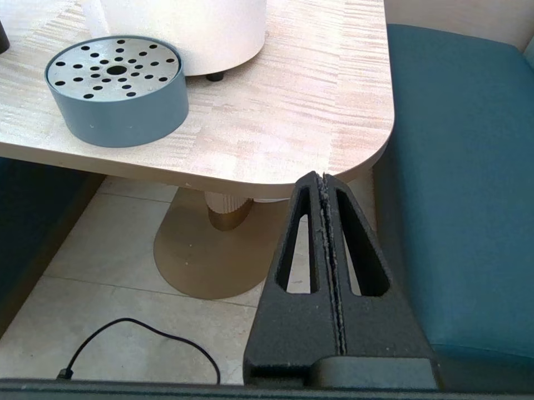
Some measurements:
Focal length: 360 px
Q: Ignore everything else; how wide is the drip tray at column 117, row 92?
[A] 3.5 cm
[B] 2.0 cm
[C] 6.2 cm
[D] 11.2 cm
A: [D]
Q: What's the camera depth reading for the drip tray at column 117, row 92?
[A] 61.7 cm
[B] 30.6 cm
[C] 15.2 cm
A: [B]
